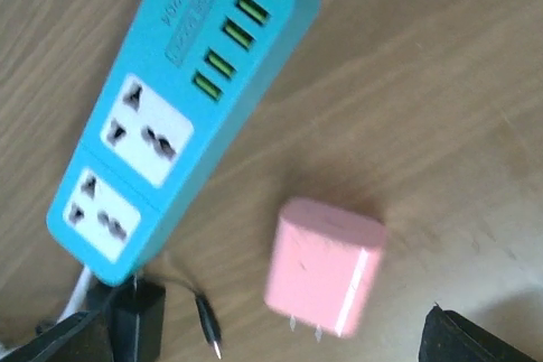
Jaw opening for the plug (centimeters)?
4.0 centimeters.
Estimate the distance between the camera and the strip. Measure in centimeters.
16.2 centimeters.
